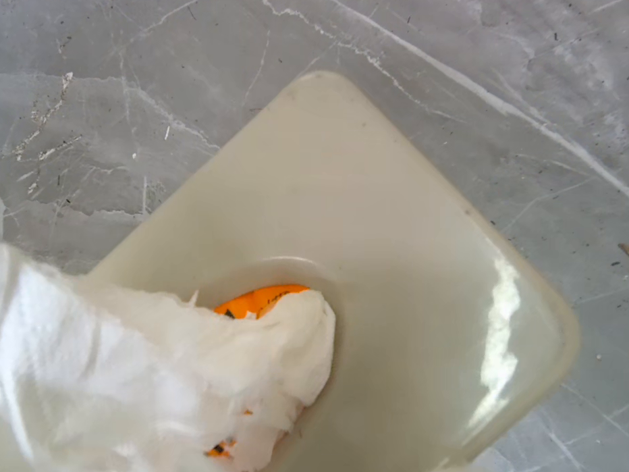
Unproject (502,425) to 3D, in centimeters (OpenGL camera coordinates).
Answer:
(4.5, -4.3, -10.7)

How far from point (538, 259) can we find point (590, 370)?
49 mm

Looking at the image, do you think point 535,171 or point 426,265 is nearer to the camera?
point 426,265

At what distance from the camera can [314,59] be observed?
265 millimetres

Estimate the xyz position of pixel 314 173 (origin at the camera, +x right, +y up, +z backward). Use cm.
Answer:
(0.0, 1.6, -13.4)

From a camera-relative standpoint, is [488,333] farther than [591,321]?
No

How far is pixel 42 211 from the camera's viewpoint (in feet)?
0.868

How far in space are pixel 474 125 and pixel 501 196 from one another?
3.7cm

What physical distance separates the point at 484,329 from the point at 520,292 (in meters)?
0.012

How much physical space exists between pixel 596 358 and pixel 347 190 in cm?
14.2

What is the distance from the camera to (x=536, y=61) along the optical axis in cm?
24.2

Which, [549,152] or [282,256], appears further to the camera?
[549,152]

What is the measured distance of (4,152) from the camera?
0.282 meters

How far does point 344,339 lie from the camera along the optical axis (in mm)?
121

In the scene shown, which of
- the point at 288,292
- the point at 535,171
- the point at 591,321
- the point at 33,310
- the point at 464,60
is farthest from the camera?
the point at 464,60

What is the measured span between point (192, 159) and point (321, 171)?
145 millimetres

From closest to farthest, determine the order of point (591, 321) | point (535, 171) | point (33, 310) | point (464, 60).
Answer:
point (33, 310)
point (591, 321)
point (535, 171)
point (464, 60)

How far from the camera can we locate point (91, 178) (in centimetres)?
26.6

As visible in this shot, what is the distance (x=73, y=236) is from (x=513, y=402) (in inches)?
9.47

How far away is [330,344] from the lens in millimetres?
121

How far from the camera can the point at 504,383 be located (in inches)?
4.30

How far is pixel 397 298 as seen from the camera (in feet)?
0.396

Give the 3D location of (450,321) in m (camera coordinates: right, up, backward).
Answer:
(0.034, -0.021, -0.116)
